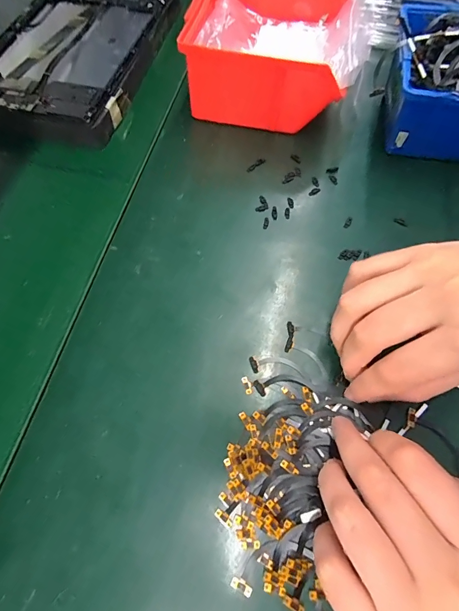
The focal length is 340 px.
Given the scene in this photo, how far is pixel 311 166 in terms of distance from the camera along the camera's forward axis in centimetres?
29.6

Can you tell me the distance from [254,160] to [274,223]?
69mm

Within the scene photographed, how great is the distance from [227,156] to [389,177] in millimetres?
138

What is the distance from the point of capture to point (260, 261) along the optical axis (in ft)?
0.845

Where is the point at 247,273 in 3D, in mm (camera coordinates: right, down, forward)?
(13, -24, 254)

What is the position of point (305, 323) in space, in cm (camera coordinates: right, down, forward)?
(5.1, 1.2, 23.5)

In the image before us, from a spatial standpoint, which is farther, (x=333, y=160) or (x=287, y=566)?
(x=333, y=160)

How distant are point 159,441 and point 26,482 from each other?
0.077 metres

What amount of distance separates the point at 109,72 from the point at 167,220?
169mm

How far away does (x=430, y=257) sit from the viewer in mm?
176

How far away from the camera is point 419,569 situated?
0.134 m

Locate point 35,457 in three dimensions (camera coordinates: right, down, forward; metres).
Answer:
(-0.114, 0.089, 0.194)

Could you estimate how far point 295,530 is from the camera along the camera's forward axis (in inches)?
7.12

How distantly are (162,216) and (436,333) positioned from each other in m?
0.206

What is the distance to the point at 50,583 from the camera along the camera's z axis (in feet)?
0.562

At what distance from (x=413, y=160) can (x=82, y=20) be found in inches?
14.46

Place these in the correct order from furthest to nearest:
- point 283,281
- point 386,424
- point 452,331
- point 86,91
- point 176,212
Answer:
point 86,91, point 176,212, point 283,281, point 386,424, point 452,331

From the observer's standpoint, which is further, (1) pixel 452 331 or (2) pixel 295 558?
(2) pixel 295 558

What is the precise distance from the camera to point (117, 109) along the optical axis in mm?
318

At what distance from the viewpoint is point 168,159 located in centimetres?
30.2

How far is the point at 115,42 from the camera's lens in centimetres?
34.1

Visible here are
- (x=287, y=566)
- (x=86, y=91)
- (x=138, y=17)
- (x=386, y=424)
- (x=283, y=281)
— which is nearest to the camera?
(x=287, y=566)

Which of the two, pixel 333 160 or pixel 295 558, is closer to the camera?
pixel 295 558
